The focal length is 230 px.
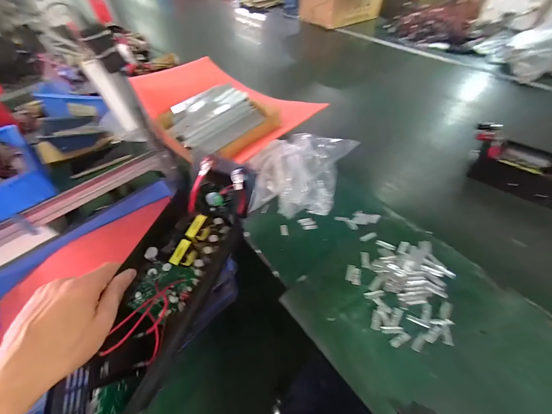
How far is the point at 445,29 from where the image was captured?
2.944 ft

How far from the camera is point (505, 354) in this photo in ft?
1.11

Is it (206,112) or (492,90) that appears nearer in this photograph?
(206,112)

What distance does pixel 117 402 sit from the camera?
0.24 metres

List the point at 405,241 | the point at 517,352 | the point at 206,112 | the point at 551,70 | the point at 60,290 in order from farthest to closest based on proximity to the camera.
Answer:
the point at 551,70, the point at 206,112, the point at 405,241, the point at 517,352, the point at 60,290

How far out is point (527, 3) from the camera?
759 mm

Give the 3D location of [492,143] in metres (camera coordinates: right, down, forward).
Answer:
(0.479, -0.140, 0.517)

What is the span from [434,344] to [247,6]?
194.4 cm

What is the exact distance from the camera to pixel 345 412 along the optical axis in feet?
1.54

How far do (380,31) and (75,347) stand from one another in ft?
4.78

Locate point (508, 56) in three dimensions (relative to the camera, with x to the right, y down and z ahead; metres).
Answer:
(0.803, -0.520, 0.808)

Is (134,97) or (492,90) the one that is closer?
(134,97)

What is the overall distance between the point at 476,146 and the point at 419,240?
1.194 feet

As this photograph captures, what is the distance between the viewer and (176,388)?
903mm

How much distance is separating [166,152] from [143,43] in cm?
67.8

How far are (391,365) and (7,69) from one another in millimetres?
2714

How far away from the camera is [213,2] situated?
1.95 metres

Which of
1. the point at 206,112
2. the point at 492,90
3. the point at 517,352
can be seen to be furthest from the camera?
the point at 492,90

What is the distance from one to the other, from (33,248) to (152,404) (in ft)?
2.26

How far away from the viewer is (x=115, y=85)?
1.744ft

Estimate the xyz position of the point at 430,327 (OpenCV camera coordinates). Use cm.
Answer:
(24.3, 19.0, 36.8)

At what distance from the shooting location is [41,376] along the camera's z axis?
0.19m
